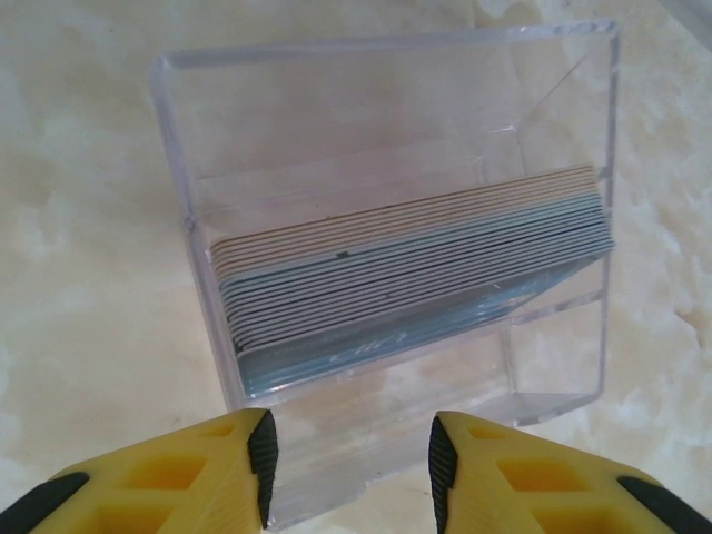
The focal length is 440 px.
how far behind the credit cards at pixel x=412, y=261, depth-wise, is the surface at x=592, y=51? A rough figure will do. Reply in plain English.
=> Along the optical axis, the surface at x=592, y=51 is offset behind the credit cards at pixel x=412, y=261 by 9 cm.
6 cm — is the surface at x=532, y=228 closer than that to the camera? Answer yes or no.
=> No
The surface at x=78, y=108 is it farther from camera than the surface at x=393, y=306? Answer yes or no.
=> Yes
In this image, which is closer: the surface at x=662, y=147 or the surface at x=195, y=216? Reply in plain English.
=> Out of the surface at x=662, y=147 and the surface at x=195, y=216, closest to the camera is the surface at x=195, y=216.
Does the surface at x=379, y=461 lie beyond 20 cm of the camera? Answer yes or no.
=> No
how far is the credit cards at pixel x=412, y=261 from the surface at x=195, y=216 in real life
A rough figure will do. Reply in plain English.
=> The direct distance between the surface at x=195, y=216 and the credit cards at pixel x=412, y=261 works out to 8 cm.
